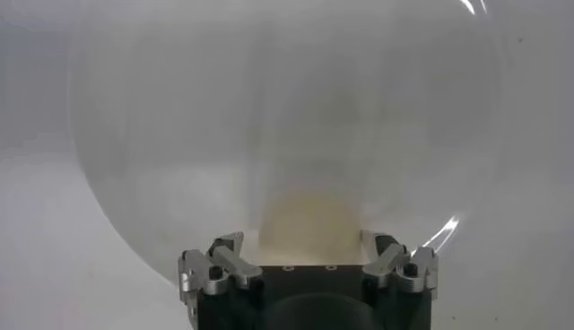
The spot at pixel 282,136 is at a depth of 23 cm.
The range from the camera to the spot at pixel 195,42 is 21 cm.
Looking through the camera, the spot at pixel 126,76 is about 21 cm away.
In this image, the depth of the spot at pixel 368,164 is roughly 24 cm.
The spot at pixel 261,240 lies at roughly 24 cm from the camera.
